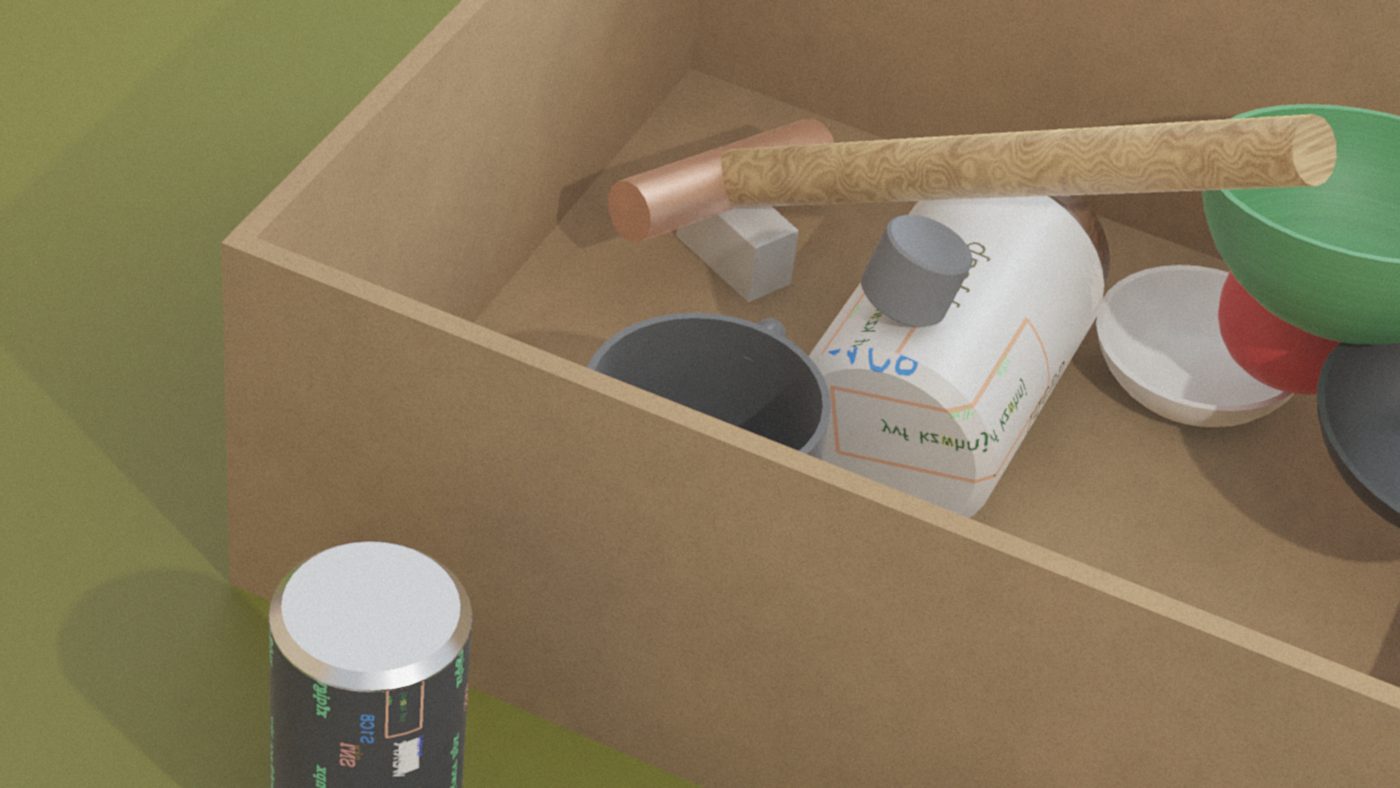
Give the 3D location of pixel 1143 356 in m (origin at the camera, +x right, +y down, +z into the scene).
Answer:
(0.191, -0.016, 1.267)

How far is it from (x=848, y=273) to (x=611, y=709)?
0.968 feet

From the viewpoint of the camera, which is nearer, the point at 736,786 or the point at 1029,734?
the point at 1029,734

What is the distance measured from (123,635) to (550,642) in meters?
0.167

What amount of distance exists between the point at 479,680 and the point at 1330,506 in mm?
366

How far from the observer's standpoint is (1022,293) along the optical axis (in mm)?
1168

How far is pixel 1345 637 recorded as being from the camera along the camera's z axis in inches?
45.65

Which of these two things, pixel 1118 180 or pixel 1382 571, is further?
pixel 1382 571

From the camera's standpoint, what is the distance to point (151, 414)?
119.5 cm

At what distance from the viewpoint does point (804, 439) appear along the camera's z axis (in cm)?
111.6

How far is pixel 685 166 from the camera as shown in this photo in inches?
49.01

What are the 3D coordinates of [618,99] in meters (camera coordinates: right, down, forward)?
(-0.036, -0.132, 1.317)

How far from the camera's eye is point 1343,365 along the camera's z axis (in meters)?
1.139

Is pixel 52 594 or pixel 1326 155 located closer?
pixel 1326 155

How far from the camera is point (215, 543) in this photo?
1145 mm

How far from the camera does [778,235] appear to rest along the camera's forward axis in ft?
4.132

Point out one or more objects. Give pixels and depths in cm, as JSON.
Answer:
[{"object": "bowl", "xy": [1178, 348], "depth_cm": 127.3}, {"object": "block", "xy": [746, 248], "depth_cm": 125.9}]

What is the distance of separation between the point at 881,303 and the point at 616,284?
0.185 metres
